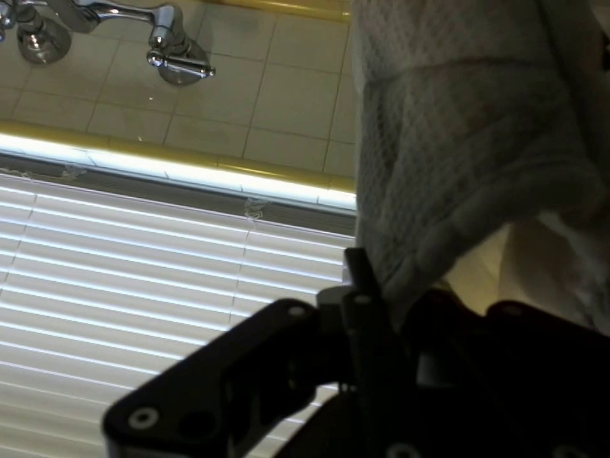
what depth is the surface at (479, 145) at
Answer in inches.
5.0 inches
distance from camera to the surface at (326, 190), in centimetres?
60.1 centimetres
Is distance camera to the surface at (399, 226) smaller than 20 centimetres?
yes
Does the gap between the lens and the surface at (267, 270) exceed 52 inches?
no
